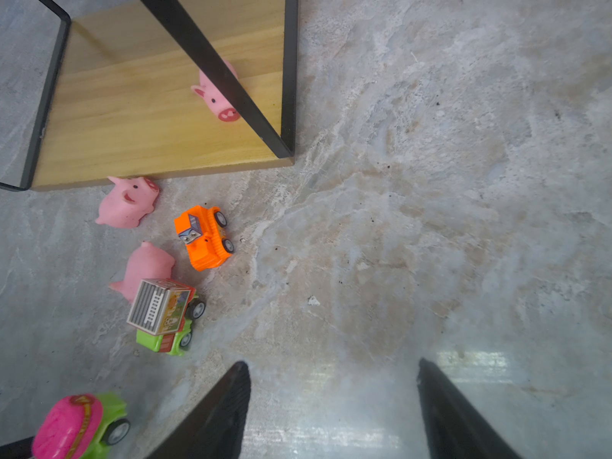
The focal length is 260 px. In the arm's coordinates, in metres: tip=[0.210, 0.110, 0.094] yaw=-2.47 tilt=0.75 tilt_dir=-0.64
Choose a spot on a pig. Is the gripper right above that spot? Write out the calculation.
Pig: pixel (127, 203)
Where the gripper would land: (359, 341)
Gap right in the image ≈ -0.185 m
Gap up in the image ≈ 0.098 m
Image right, in the arm's axes = (cos(yaw), sin(yaw)) = (cos(-2.47), sin(-2.47)) = (-0.783, -0.622)
Image up, in the arm's axes = (-sin(yaw), cos(yaw)) = (0.622, -0.783)
Move = gap right × image right + gap up × image up = -0.185 × (-0.783, -0.622) + 0.098 × (0.622, -0.783) = (0.206, 0.038) m
Target = tip + move = (0.210, 0.110) + (0.206, 0.038) = (0.416, 0.148) m
Distance to move = √(0.206² + 0.038²) = 0.209 m
Lined up (within 0.02 m)? 0.209 ≥ 0.02, so no
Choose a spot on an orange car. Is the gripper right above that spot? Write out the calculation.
Orange car: pixel (201, 223)
Where the gripper would land: (359, 341)
Gap right in the image ≈ -0.113 m
Gap up in the image ≈ 0.077 m
Image right, in the arm's axes = (cos(yaw), sin(yaw)) = (cos(-2.47), sin(-2.47)) = (-0.783, -0.622)
Image up, in the arm's axes = (-sin(yaw), cos(yaw)) = (0.622, -0.783)
Move = gap right × image right + gap up × image up = -0.113 × (-0.783, -0.622) + 0.077 × (0.622, -0.783) = (0.136, 0.010) m
Target = tip + move = (0.210, 0.110) + (0.136, 0.010) = (0.346, 0.120) m
Distance to move = √(0.136² + 0.010²) = 0.136 m
Lined up (within 0.02 m)? 0.136 ≥ 0.02, so no
